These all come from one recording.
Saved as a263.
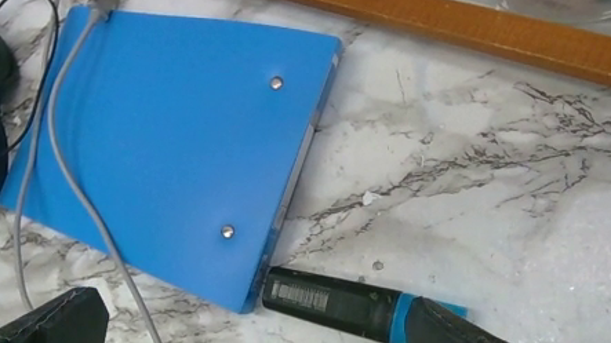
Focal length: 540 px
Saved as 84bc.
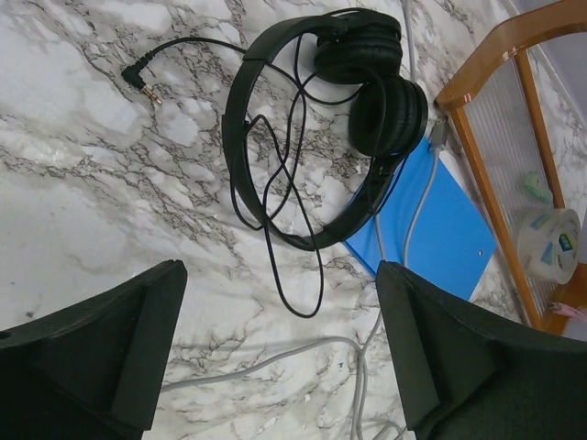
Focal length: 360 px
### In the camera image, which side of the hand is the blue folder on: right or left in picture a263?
left

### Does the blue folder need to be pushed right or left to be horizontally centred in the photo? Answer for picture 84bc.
left

